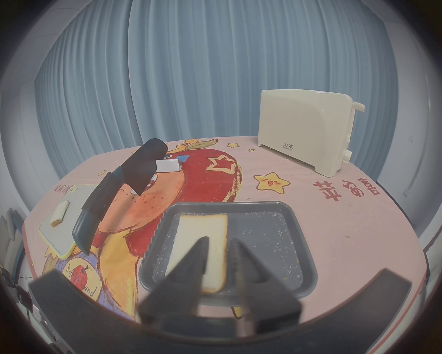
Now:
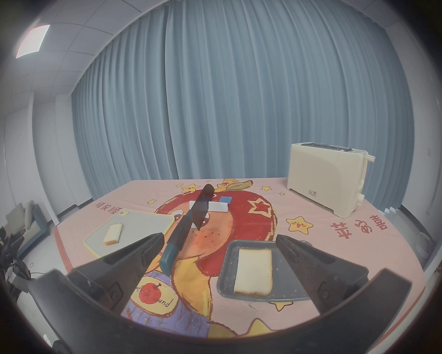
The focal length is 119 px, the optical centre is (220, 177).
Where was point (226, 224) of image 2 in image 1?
[174, 185]
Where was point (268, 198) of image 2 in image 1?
[234, 154]
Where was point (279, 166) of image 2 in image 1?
[253, 131]
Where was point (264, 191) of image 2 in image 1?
[230, 148]
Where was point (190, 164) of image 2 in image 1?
[156, 133]
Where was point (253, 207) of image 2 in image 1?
[213, 163]
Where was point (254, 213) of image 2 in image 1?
[212, 170]
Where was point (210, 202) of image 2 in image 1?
[158, 161]
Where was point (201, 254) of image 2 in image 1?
[134, 225]
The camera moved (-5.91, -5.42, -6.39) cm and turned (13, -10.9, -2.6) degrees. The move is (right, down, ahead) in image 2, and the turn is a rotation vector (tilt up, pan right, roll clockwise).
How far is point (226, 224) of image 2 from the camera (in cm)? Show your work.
Same point in image 1: (174, 185)
Lens distortion: small
Without the rotation = (174, 185) rotated by (-13, 10.9, 2.6) degrees = (196, 210)
Disparity in x = 196 − 226 = -30 px
Pixels from centre = 196 − 220 = -24 px
Depth = (focal length × move right − pixels from centre × move ahead) ÷ disparity = (119 × (-5.91) − (-24) × (-6.39)) ÷ (-30) = (-703.29 − 153.36) ÷ (-30) = -856.65 ÷ (-30) = 28.6 cm
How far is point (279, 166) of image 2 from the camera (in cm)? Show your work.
Same point in image 1: (253, 131)
Lens distortion: small
Without the rotation = (253, 131) rotated by (-13, 10.9, 2.6) degrees = (278, 160)
Disparity in y = 160 − 166 = -6 px, too small to triangulate
Estimated depth ≈ 94.7 cm
